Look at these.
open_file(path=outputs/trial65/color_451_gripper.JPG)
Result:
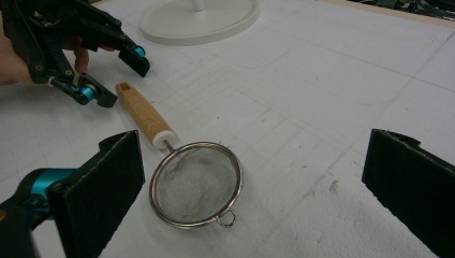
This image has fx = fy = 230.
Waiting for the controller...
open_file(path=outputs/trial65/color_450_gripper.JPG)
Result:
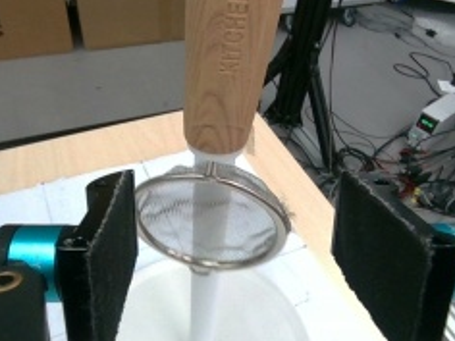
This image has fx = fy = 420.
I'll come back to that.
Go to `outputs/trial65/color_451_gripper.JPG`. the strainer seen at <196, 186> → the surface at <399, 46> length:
285 mm.
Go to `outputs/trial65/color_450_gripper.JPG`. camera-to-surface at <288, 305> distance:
411 mm.
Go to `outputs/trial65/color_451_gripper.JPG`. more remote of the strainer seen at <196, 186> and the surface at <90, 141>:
The surface at <90, 141>.
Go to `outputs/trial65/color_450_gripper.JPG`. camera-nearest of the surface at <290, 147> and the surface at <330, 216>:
The surface at <330, 216>.
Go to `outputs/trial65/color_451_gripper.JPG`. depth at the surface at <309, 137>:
199 mm.
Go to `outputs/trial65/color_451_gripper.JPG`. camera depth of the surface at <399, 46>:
275 mm.
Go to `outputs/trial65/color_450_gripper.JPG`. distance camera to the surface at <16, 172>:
530 mm.
